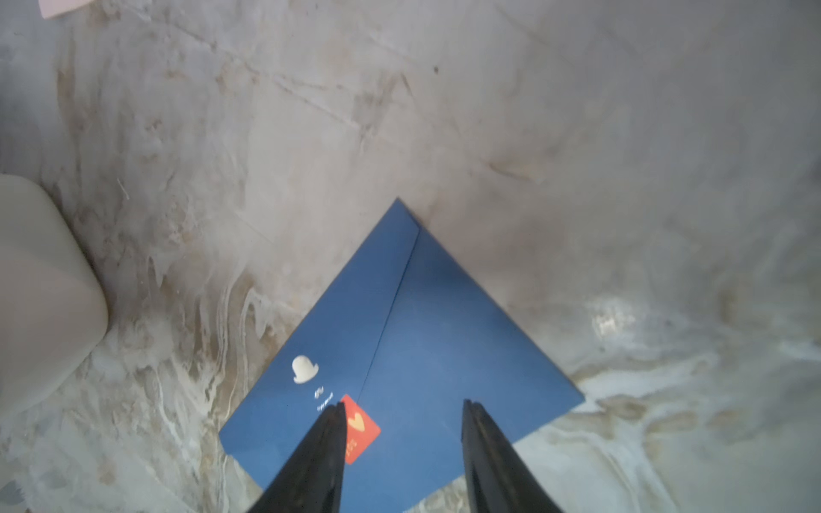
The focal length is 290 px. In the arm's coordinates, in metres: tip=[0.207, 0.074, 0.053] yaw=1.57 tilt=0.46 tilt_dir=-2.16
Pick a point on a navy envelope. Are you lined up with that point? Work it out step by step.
Navy envelope: at (406, 335)
Where the gripper would land: (441, 353)
Gap right in the image ~ -0.017 m
Gap up in the image ~ 0.005 m
Image right, in the arm's axes = (cos(yaw), sin(yaw)) = (cos(1.57), sin(1.57)) = (0.001, 1.000)
Image up, in the arm's axes = (-sin(yaw), cos(yaw)) = (-1.000, 0.001)
Move = gap right * image right + gap up * image up = -0.017 * (0.001, 1.000) + 0.005 * (-1.000, 0.001) = (-0.005, -0.017) m
New position = tip + move = (0.207, 0.074) + (-0.005, -0.017) = (0.202, 0.057) m
Length of the move = sqrt((-0.005)**2 + (-0.017)**2) = 0.018 m
Lined up (within 0.02 m)? 0.018 < 0.02, so yes
